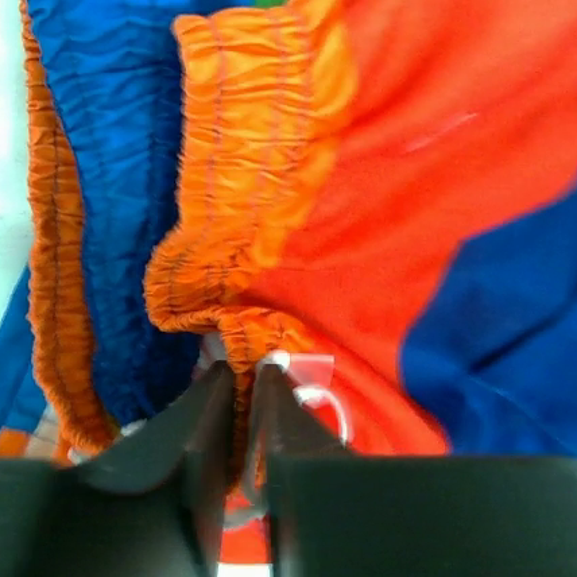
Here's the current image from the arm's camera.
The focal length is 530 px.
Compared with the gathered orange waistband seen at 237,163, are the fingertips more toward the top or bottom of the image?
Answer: Bottom
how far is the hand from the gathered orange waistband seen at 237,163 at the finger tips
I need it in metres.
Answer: Approx. 0.057 m
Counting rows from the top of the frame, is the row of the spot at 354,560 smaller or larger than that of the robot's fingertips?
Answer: Larger
